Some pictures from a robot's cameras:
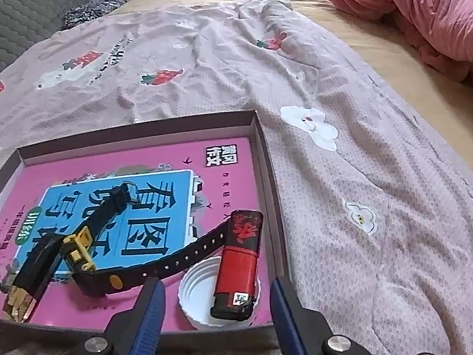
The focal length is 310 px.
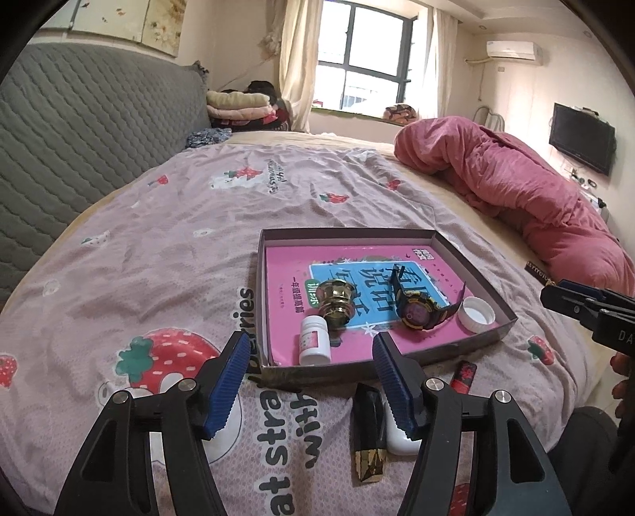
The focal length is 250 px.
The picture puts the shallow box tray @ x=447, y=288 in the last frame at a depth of 314 mm.
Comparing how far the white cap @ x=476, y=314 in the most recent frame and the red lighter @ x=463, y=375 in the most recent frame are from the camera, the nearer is the red lighter.
